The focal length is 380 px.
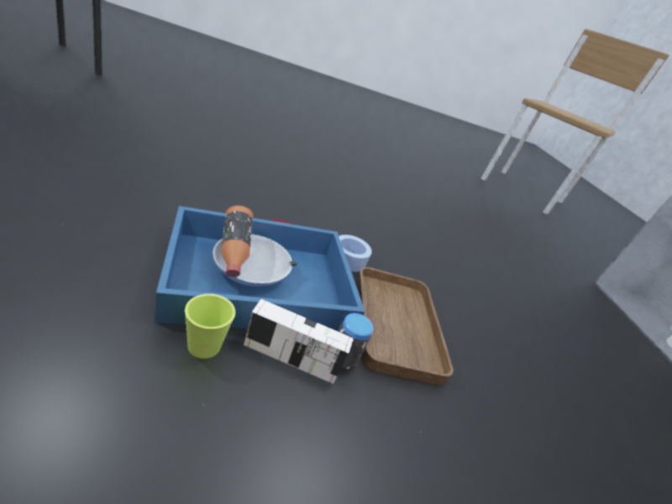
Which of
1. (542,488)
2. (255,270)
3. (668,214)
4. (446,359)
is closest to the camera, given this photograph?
(542,488)

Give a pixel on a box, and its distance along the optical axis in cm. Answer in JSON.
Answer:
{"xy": [297, 341], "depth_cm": 68.3}

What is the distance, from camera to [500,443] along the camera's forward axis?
72.4 cm

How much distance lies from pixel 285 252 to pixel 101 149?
0.689 metres

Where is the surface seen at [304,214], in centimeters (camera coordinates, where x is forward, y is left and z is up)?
(120.6, 10.0, 11.9)

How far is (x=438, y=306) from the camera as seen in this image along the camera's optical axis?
40.45 inches

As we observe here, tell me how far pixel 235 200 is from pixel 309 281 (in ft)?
1.286

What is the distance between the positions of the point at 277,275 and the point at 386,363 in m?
0.321

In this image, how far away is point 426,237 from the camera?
1.347 metres

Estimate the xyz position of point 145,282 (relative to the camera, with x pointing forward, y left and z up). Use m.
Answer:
(0.773, 0.387, -0.062)

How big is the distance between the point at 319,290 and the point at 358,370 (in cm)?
23.1

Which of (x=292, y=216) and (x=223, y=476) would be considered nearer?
(x=223, y=476)

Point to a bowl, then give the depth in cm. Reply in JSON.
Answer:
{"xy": [259, 263], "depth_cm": 92.6}

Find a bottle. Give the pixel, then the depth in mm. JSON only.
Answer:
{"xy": [236, 238], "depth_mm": 802}

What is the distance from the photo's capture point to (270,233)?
3.203ft

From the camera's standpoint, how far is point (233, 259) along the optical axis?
31.01 inches

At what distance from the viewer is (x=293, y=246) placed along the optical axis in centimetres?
101.4

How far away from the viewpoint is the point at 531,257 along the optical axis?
4.896 ft

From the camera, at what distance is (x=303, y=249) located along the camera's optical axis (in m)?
1.027

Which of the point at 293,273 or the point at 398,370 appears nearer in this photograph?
the point at 398,370

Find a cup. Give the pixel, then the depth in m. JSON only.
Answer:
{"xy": [207, 316], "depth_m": 0.694}
